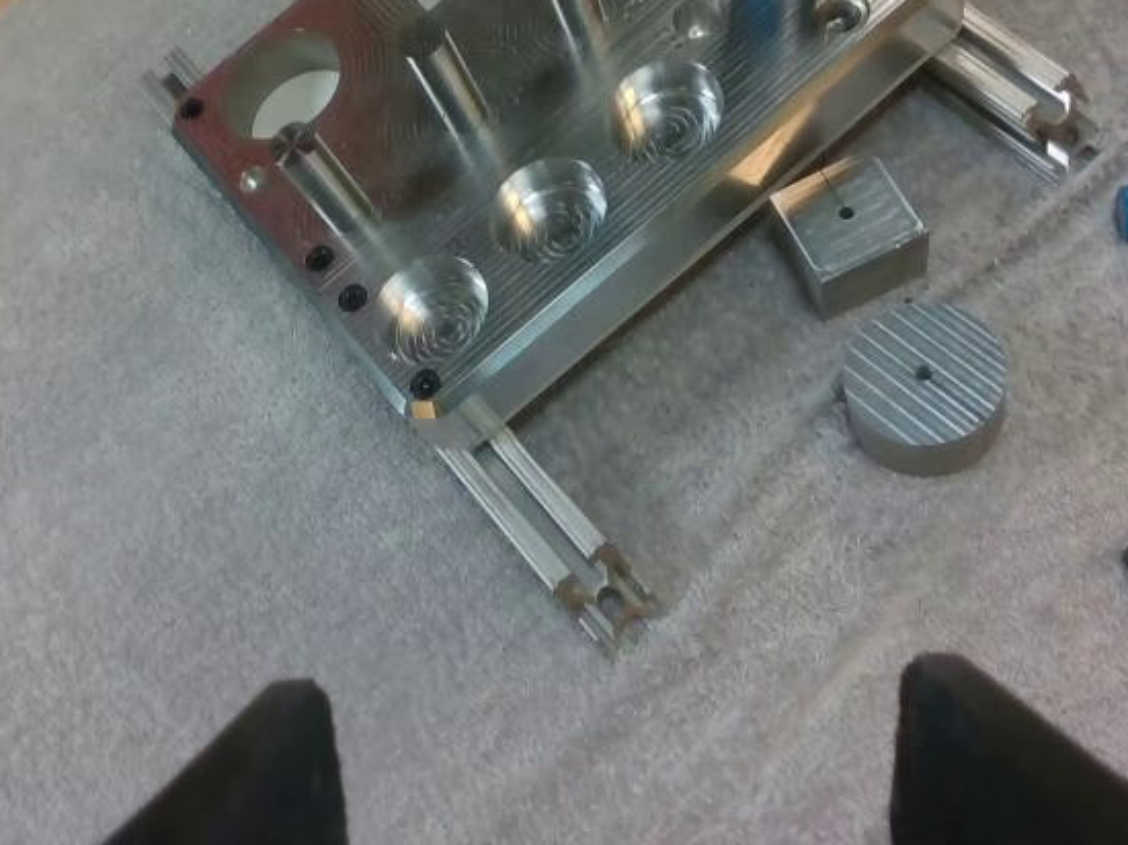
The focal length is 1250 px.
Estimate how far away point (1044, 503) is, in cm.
39.5
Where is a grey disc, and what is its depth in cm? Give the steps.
Pixel: (925, 382)
Edge pixels: (925, 304), (925, 474)
Span in the image = 474 - 304 = 170 px
Actual span ≈ 5.5 cm
Distance = focal length * actual span / span in the image = 1250 * 5.5 / 170 = 40.4 cm
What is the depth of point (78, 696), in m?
0.46
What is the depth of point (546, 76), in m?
0.44
